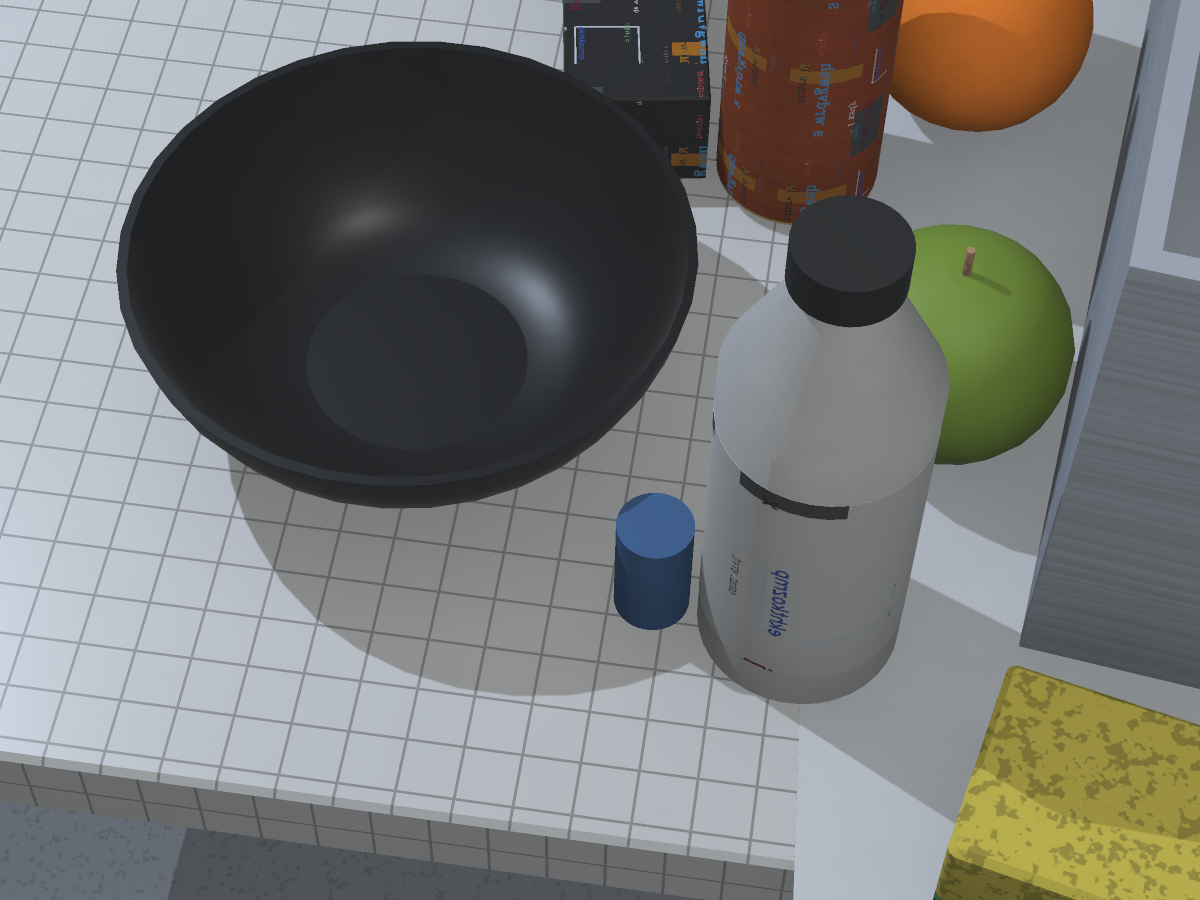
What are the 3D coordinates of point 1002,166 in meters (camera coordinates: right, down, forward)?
(0.134, -0.094, 0.816)

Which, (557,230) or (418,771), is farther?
(557,230)

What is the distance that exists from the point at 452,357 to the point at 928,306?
0.153 metres

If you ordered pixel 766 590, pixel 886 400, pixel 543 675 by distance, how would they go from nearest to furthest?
pixel 886 400 → pixel 766 590 → pixel 543 675

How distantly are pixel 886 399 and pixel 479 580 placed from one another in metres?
0.170

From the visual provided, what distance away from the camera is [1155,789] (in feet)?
2.105

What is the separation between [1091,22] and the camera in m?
0.795

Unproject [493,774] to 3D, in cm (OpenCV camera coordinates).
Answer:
(-3.0, 9.0, 68.2)

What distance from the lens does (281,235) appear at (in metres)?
0.774

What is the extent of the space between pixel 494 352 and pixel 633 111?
92 millimetres

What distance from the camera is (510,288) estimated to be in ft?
2.549

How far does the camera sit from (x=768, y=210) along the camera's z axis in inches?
31.17

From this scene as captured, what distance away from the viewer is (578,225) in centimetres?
77.1

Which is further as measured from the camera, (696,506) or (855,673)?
(696,506)

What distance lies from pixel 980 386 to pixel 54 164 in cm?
32.0

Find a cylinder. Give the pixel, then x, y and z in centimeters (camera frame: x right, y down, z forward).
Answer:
(653,560), at (1.5, 3.1, 68.0)

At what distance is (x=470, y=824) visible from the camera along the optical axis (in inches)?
26.56

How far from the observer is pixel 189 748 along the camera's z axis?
0.685 m
